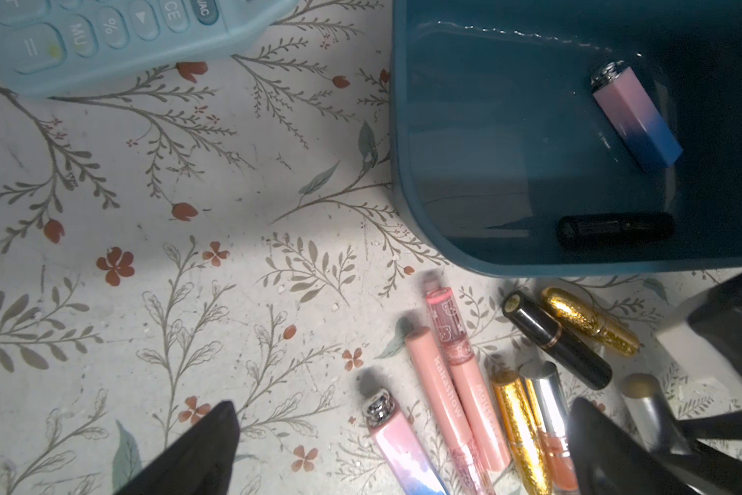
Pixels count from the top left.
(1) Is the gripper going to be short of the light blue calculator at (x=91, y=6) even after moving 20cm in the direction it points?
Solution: No
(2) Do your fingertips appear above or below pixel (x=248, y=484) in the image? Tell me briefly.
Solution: The fingertips appear above pixel (x=248, y=484) in the image.
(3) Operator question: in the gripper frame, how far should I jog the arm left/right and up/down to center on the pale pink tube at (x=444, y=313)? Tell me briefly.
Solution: Shift 26mm to the right and 40mm down.
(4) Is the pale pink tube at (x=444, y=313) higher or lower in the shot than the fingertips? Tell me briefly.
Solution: The pale pink tube at (x=444, y=313) is higher in the shot.
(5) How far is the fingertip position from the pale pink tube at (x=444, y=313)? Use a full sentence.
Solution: The straight-line distance between the gripper tips and the pale pink tube at (x=444, y=313) is 101mm.
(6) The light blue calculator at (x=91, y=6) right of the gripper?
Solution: No
